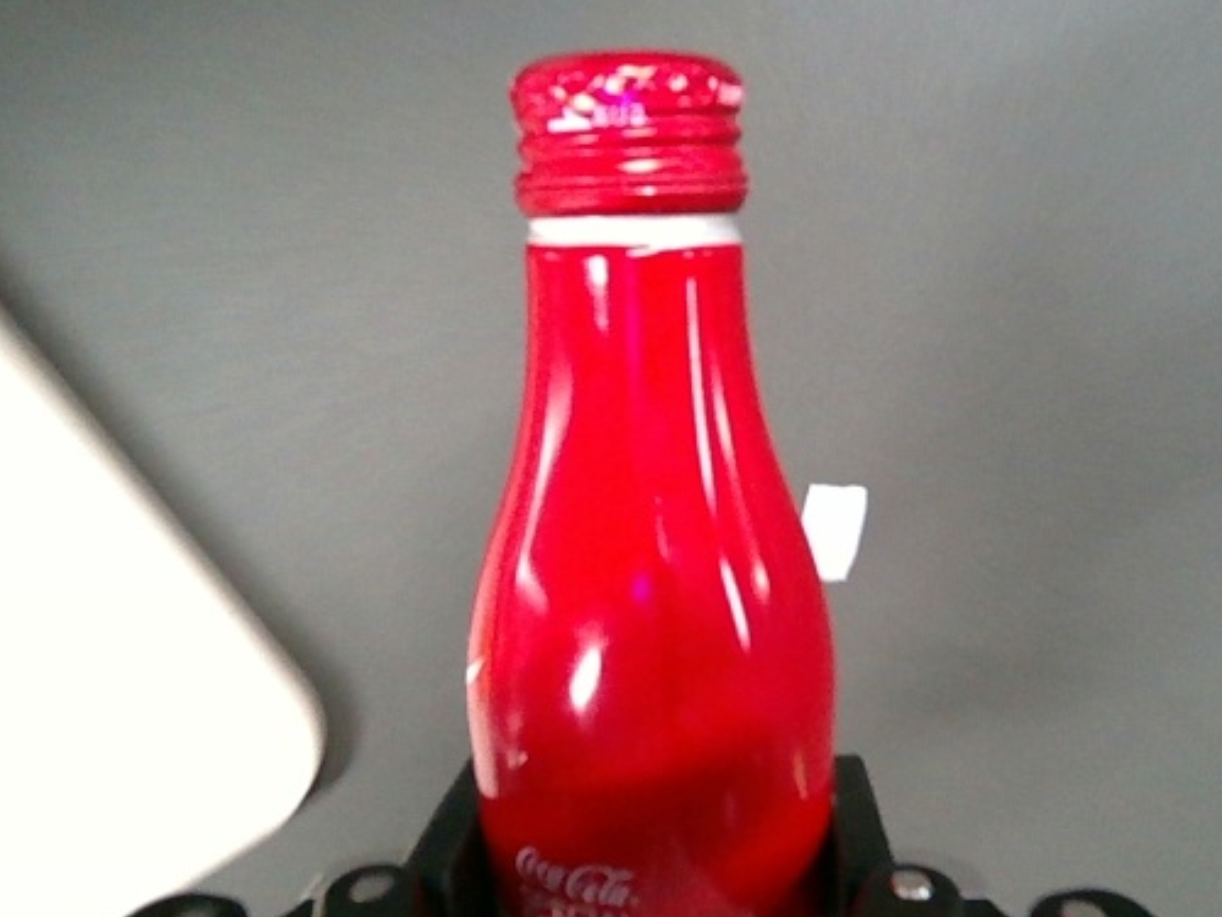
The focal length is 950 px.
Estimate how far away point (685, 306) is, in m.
0.101
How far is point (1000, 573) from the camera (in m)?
0.285
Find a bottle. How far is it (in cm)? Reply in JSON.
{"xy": [648, 646], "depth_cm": 10.3}
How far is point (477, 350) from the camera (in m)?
0.272
